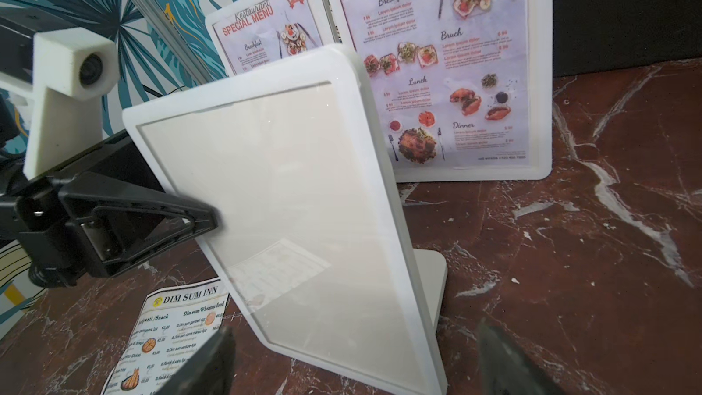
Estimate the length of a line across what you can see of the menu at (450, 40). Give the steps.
Physical size ≈ 14.6 cm
Opposite edges: (352, 43), (527, 38)
Apparent size = √((527 − 352)² + (43 − 38)²) = 175 px
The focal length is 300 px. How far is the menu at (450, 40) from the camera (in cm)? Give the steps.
Distance = focal length × physical size / apparent size = 300 × 14.6 / 175 = 25.0 cm
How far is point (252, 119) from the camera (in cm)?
14.4
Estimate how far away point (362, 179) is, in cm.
13.2
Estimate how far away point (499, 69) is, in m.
0.243
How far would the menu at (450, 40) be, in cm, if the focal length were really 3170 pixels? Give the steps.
Distance = focal length × physical size / apparent size = 3170 × 14.6 / 175 = 264.5 cm
